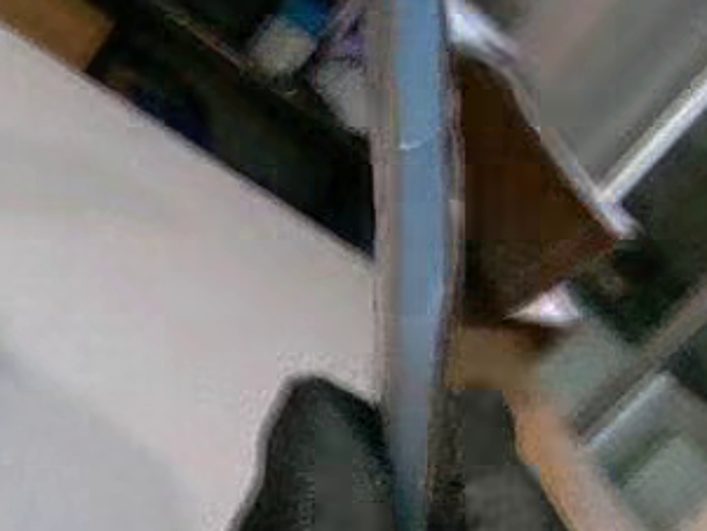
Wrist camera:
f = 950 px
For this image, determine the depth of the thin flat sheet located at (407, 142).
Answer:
about 9.2 cm
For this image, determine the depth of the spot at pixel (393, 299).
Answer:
about 8.7 cm
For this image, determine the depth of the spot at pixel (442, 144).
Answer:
about 9.1 cm
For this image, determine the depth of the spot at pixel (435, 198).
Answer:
about 8.9 cm
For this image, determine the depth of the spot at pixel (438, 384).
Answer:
about 8.2 cm
